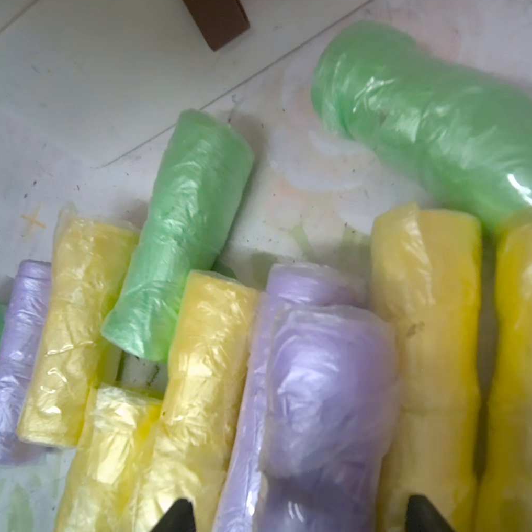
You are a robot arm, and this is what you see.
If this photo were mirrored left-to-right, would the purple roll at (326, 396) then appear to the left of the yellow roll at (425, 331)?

no

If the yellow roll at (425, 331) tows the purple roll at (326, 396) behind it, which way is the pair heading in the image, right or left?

right

